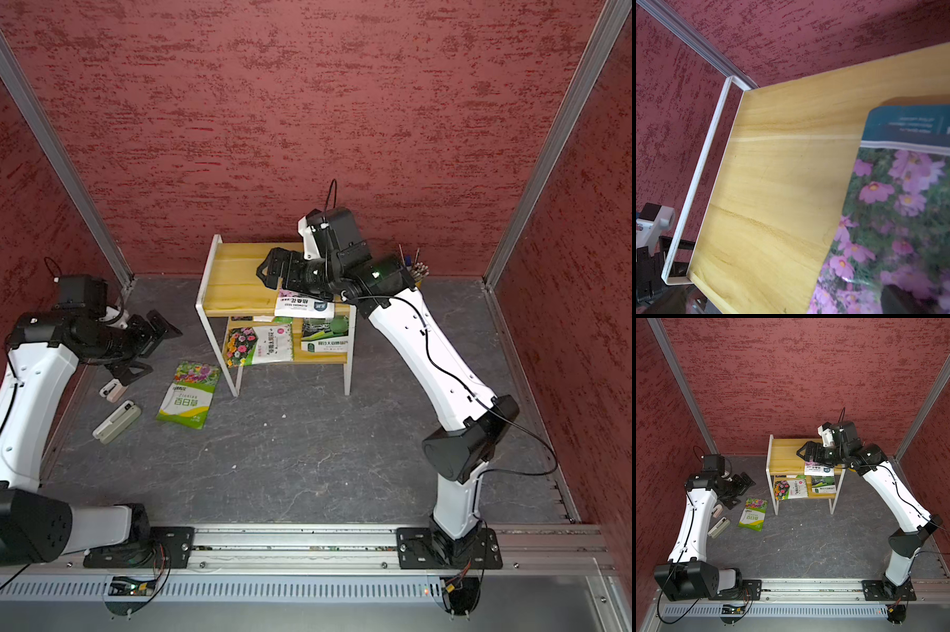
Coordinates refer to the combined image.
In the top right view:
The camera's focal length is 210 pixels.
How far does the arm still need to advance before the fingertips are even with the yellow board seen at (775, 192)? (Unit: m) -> 0.082
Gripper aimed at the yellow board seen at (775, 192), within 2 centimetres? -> yes
